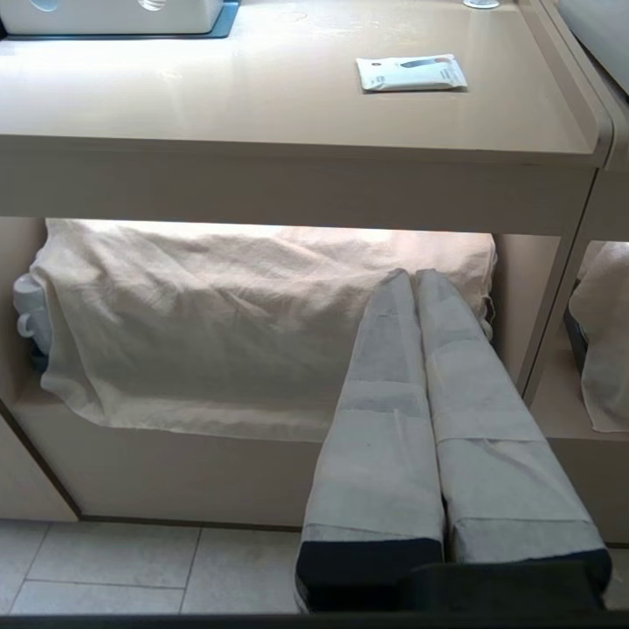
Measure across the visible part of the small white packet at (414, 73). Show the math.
True span ≈ 12.1 cm
Endpoints: (360, 76), (461, 71)
Span in the image = √((461 − 360)² + (76 − 71)²) = 101 px
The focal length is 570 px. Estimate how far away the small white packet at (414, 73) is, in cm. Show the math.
Distance = focal length × true span ÷ span in the image = 570 × 12.1 ÷ 101 = 68.3 cm
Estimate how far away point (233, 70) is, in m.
0.694
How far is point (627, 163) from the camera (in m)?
0.557
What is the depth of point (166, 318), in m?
0.909
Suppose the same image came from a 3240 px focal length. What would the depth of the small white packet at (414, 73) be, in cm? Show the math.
Distance = focal length × true span ÷ span in the image = 3240 × 12.1 ÷ 101 = 388.2 cm
